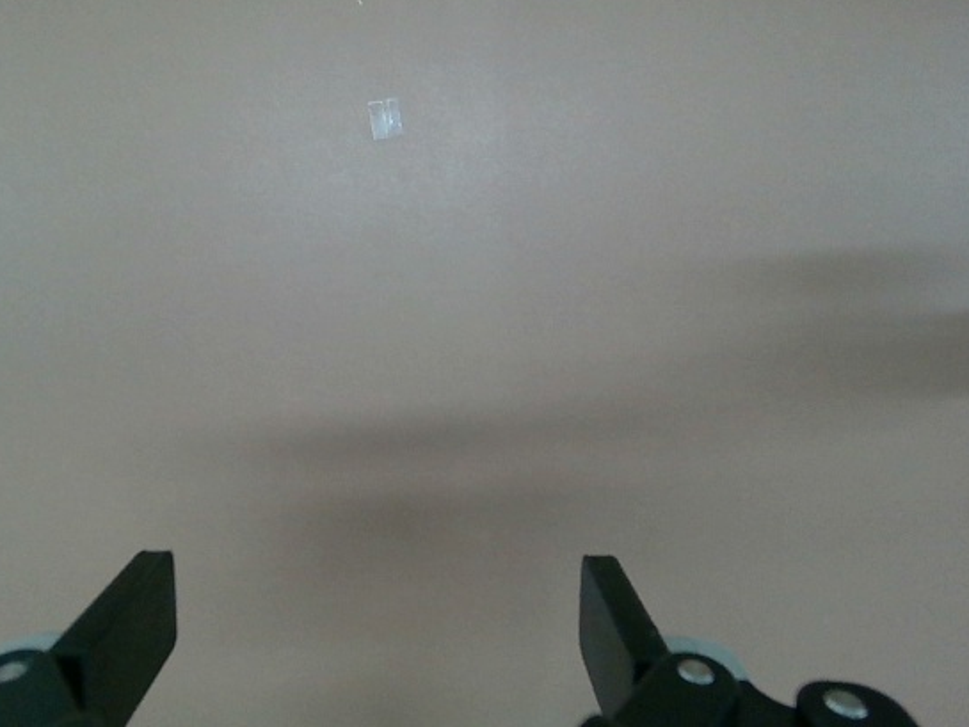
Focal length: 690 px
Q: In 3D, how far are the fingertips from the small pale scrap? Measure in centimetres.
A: 43.2
